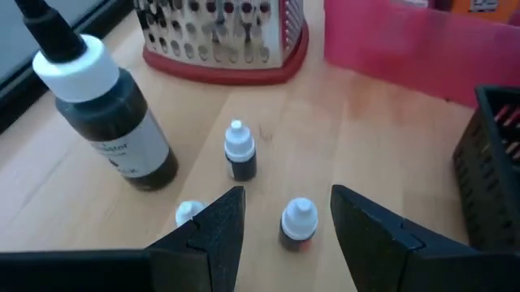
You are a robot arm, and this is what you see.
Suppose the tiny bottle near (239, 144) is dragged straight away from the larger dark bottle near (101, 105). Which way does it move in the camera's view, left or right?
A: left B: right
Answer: B
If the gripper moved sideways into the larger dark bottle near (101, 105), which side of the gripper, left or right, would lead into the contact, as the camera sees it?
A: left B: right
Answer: A
